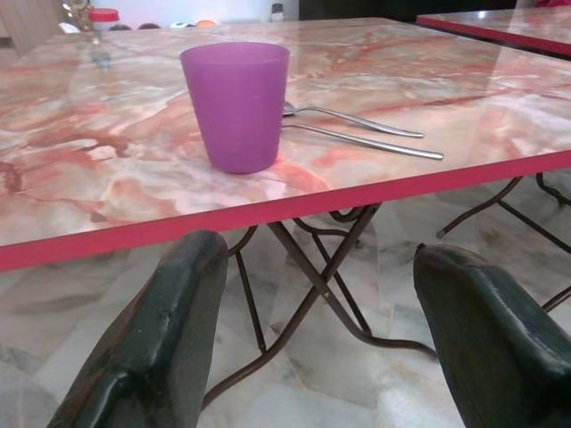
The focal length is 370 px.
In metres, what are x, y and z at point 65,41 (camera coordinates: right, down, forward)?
(-0.484, -0.376, 0.791)

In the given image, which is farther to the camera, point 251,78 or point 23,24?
point 23,24

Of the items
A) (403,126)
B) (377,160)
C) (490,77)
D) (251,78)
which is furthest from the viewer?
(490,77)

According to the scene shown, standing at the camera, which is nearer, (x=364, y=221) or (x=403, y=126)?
(x=403, y=126)

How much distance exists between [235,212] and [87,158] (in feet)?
0.502

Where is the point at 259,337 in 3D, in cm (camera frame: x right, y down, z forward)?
(-6.2, 29.6, 84.5)

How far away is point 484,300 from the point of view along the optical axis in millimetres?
69

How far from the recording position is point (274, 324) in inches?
40.06

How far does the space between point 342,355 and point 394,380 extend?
14.2cm

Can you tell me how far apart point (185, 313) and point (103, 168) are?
261 millimetres

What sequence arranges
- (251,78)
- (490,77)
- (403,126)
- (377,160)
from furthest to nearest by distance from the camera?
(490,77) → (403,126) → (377,160) → (251,78)

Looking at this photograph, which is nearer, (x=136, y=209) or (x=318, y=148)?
(x=136, y=209)

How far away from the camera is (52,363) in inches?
36.39

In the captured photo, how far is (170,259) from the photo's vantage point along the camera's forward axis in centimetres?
7.9

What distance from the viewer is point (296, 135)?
333 mm

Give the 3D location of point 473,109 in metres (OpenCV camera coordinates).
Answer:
(0.206, -0.112, 0.389)

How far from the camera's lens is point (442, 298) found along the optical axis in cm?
8.5

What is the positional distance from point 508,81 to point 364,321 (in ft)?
1.930

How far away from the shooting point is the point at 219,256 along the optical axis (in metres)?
0.094

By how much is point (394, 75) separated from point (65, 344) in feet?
3.404

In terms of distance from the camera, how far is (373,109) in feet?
1.277

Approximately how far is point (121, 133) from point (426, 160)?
27.9 cm

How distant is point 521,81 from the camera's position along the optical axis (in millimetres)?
475
